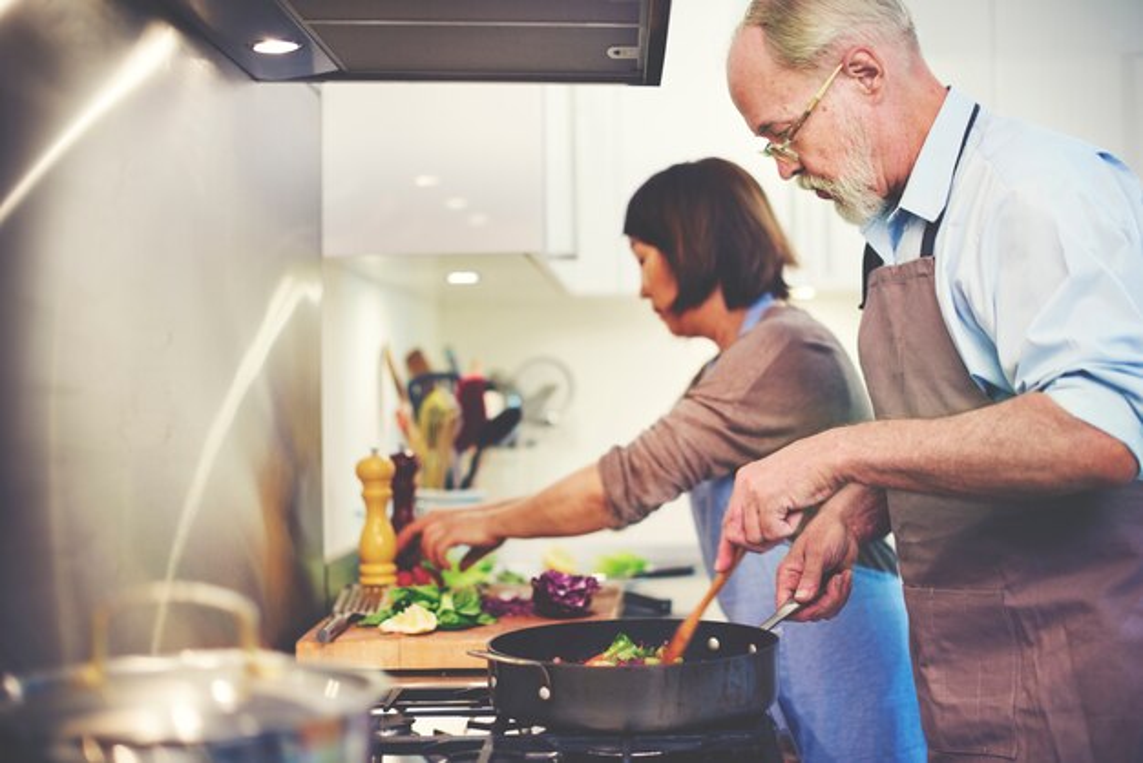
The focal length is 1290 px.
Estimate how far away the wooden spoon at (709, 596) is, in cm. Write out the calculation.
Edges: (742, 551), (666, 664)
True size across the view ~ 13.3 cm
Size in the image = sqrt((742 - 666)**2 + (664 - 551)**2) = 136 px
Depth = focal length * true size / size in the image = 1290 * 13.3 / 136 = 126.2 cm
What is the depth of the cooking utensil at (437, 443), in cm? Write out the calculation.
Edges: (438, 384), (438, 489)
True size across the view ~ 26.4 cm
Size in the image = 489 - 384 = 105 px
Depth = focal length * true size / size in the image = 1290 * 26.4 / 105 = 324.3 cm
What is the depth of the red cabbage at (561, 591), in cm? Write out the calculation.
Edges: (531, 588), (600, 588)
True size across the view ~ 9.6 cm
Size in the image = 600 - 531 = 69 px
Depth = focal length * true size / size in the image = 1290 * 9.6 / 69 = 179.5 cm
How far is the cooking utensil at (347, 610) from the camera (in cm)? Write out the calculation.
Edges: (315, 638), (387, 587)
True size across the view ~ 12.7 cm
Size in the image = sqrt((387 - 315)**2 + (638 - 587)**2) = 88 px
Depth = focal length * true size / size in the image = 1290 * 12.7 / 88 = 186.2 cm
